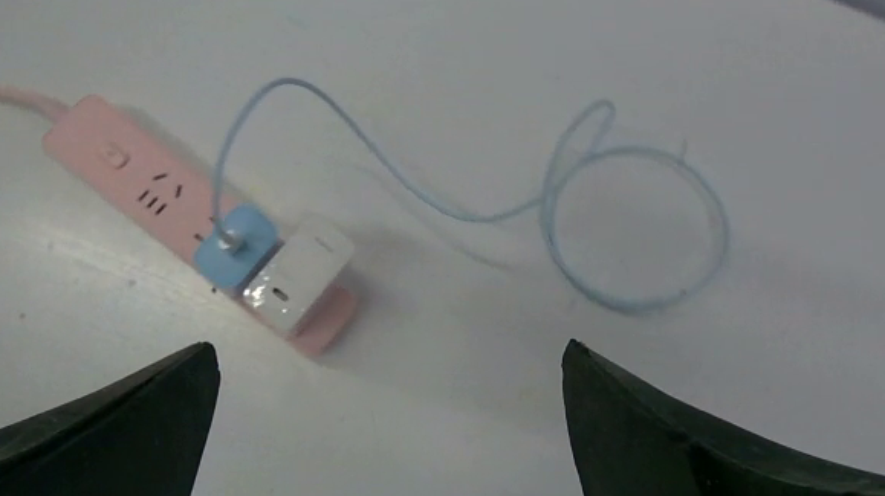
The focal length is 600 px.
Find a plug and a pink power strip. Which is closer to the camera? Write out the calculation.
Plug: pixel (285, 295), depth ~ 28.6 cm
Pink power strip: pixel (95, 139), depth ~ 34.4 cm
Depths: 28.6 < 34.4
Closer to the camera: plug
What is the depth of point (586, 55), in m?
0.422
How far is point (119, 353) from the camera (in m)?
0.350
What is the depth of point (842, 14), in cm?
45.4
